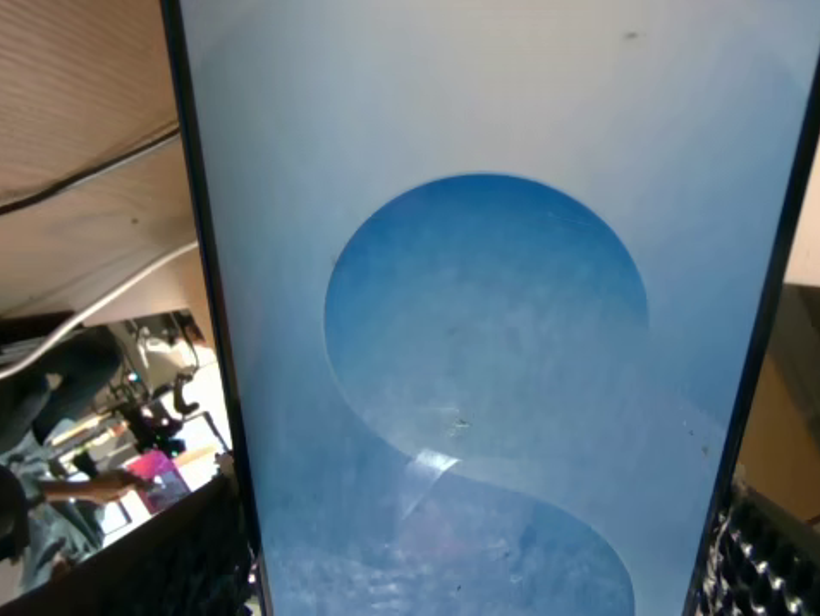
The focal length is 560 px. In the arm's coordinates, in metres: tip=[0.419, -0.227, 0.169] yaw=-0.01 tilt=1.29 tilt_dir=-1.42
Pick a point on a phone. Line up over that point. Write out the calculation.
Phone: pixel (499, 169)
Spot straight below the gripper: (479, 504)
Error right in the picture ~ 0.029 m
Error up in the picture ~ 0.015 m
Picture right, in the arm's axes = (cos(yaw), sin(yaw)) = (cos(-0.01), sin(-0.01)) = (1.000, -0.010)
Picture up, in the arm's axes = (-sin(yaw), cos(yaw)) = (0.010, 1.000)
Move = error right * picture right + error up * picture up = 0.029 * (1.000, -0.010) + 0.015 * (0.010, 1.000) = (0.029, 0.015) m
New position = tip + move = (0.419, -0.227) + (0.029, 0.015) = (0.448, -0.212) m
Length of the move = sqrt(0.029**2 + 0.015**2) = 0.033 m
Lined up to begin with (within 0.02 m)? 0.033 >= 0.02, so no
